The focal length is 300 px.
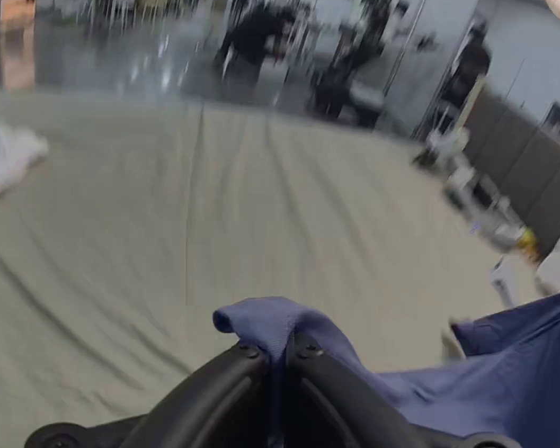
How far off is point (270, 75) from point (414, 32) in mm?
1772

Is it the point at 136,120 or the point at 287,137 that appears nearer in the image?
the point at 136,120

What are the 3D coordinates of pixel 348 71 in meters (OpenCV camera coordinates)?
(0.630, -1.399, 2.475)

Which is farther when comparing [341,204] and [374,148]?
[374,148]

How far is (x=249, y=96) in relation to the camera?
2545 mm

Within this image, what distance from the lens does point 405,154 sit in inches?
40.54

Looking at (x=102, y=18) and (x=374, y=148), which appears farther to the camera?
(x=102, y=18)

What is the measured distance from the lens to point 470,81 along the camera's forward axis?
3265 mm

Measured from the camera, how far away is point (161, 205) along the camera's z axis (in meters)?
0.48

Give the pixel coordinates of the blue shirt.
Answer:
[505,382]

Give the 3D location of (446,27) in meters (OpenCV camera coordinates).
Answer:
(1.630, -1.890, 2.207)

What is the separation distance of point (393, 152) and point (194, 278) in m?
0.87

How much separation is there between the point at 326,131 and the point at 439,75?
2.24m

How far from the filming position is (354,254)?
0.53 m

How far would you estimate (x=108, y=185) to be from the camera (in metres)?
0.48

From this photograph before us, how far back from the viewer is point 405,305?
0.47m

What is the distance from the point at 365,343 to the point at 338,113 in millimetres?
2476

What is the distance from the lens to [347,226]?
590 mm
